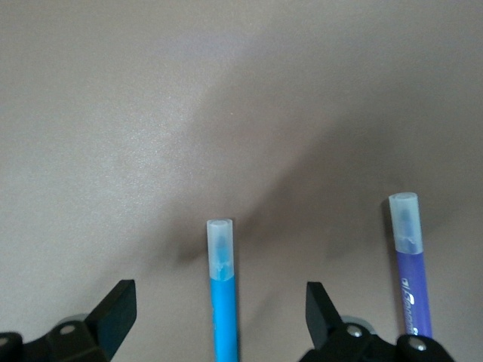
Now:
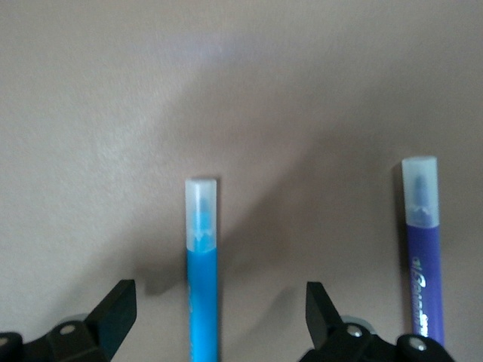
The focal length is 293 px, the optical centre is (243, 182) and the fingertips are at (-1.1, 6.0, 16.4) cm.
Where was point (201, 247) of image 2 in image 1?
[222, 277]
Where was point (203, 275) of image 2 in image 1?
[224, 299]
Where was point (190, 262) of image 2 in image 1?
[213, 287]
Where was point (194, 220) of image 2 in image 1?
[215, 255]
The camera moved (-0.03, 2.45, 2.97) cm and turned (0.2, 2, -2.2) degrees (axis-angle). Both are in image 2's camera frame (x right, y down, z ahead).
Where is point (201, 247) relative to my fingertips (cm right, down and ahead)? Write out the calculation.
Match in image 1: (222, 277)
Lens distortion: small
Corrected for the turn = (222, 277) rotated by (-0.2, -2, 2.2) degrees = (208, 277)
Parallax in y = 277 - 247 = 30 px
Pixels from centre = 277 - 182 = 95 px
Depth = (focal length * move down - pixels from centre * move ahead) / parallax = (293 * 2.45 - 95 * 2.97) / 30 = (717.85 - 282.15) / 30 = 435.7 / 30 = 14.5 cm
Right of the camera = (x - centre x) * depth / focal length = (201 - 243) * 14.5 / 293 = -2.1 cm
Down from the camera = (y - centre y) * depth / focal length = (247 - 182) * 14.5 / 293 = 3.2 cm
From the fingertips = (right, down, depth) - fingertips = (-2.1, 3.2, 14.5) - (-1.1, 6.0, 16.4) = (-1.0, -2.8, -1.9) cm
Is that point where the fingertips would close? no
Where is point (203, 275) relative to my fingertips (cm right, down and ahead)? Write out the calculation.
Match in image 1: (224, 299)
Lens distortion: small
Corrected for the turn = (224, 299) rotated by (-0.2, -2, 2.2) degrees = (209, 300)
Parallax in y = 300 - 275 = 25 px
Pixels from centre = 300 - 182 = 118 px
Depth = (focal length * move down - pixels from centre * move ahead) / parallax = (293 * 2.45 - 118 * 2.97) / 25 = (717.85 - 350.46) / 25 = 367.39 / 25 = 14.7 cm
Right of the camera = (x - centre x) * depth / focal length = (203 - 243) * 14.7 / 293 = -2.0 cm
Down from the camera = (y - centre y) * depth / focal length = (275 - 182) * 14.7 / 293 = 4.7 cm
From the fingertips = (right, down, depth) - fingertips = (-2.0, 4.7, 14.7) - (-1.1, 6.0, 16.4) = (-0.9, -1.3, -1.7) cm
Is that point where the fingertips would close? maybe
